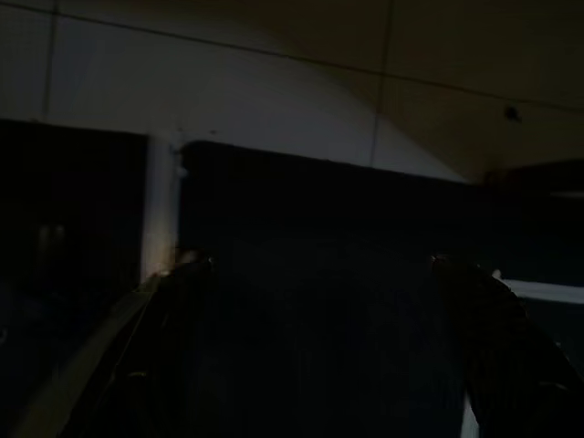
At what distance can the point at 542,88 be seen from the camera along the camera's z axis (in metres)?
0.82

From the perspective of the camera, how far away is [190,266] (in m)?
0.09

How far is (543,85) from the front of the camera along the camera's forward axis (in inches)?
32.46

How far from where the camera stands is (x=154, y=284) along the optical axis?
81mm

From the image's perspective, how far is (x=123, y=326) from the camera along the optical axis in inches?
2.58

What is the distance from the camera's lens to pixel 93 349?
59mm
